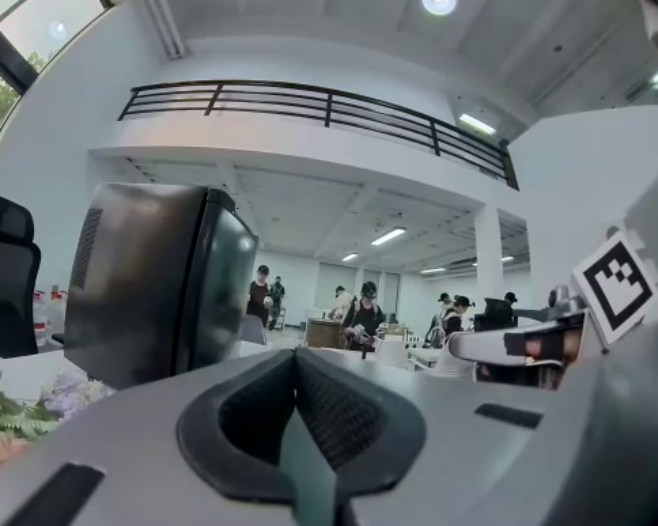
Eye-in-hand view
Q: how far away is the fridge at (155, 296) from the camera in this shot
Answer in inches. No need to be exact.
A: 12 in
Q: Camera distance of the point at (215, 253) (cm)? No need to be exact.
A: 37 cm
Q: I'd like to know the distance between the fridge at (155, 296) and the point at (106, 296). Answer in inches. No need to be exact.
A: 5 in
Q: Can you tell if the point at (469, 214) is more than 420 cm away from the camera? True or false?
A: false
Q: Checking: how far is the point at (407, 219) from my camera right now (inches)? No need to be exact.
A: 150 in
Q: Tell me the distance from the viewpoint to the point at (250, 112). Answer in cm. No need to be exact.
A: 204 cm
